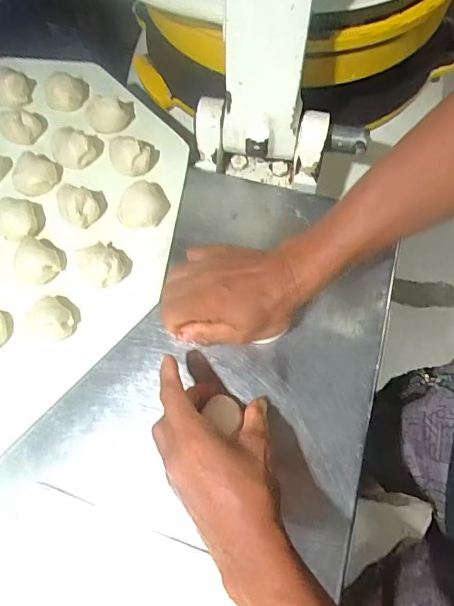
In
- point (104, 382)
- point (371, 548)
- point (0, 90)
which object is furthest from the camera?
point (371, 548)

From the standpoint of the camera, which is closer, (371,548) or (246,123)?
(246,123)

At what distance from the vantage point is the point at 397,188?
347 mm

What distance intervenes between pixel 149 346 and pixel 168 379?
7.9 centimetres

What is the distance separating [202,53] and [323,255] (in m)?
0.30

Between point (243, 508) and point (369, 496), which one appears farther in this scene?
point (369, 496)

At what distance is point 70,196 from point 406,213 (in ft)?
1.05

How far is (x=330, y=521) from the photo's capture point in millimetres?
385

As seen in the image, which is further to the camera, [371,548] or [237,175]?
[371,548]

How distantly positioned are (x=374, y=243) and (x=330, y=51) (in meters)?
0.24

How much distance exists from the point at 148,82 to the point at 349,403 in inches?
19.55

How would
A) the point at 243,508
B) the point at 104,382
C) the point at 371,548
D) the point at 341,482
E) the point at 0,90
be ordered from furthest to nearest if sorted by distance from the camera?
the point at 371,548 → the point at 0,90 → the point at 104,382 → the point at 341,482 → the point at 243,508

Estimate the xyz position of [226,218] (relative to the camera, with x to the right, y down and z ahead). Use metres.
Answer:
(-0.001, -0.093, 0.502)

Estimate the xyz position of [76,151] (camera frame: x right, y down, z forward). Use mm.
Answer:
(-165, -167, 502)

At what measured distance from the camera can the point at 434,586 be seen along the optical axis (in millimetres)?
527

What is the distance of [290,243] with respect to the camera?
401 millimetres

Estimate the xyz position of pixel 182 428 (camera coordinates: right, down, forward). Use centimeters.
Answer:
(-3.4, 9.3, 34.0)

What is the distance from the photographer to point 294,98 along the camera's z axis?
1.475 ft

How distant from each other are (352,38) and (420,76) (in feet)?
0.67

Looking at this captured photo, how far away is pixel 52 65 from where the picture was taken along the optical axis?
1.884 ft

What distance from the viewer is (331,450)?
0.41 meters

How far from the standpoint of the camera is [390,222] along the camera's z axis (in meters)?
0.36

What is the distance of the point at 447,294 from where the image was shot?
4.258 ft
